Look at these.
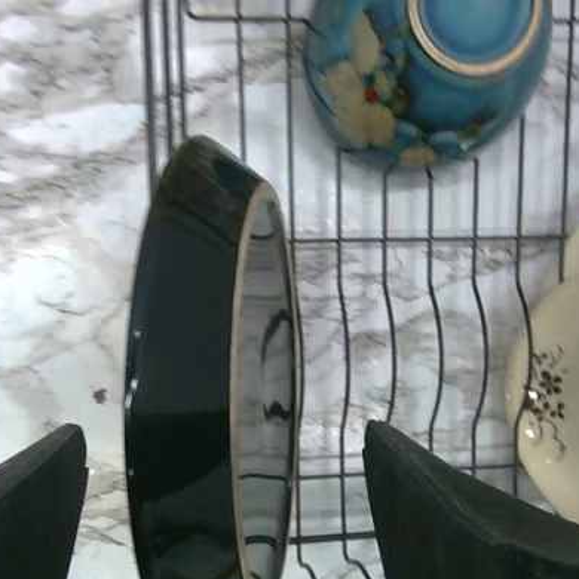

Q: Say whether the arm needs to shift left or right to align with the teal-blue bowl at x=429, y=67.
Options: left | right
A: right
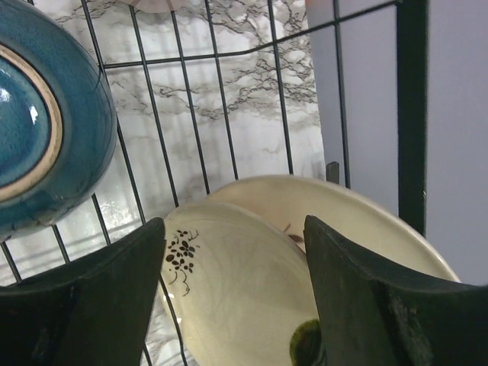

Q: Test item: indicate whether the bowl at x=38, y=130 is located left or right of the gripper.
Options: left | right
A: left
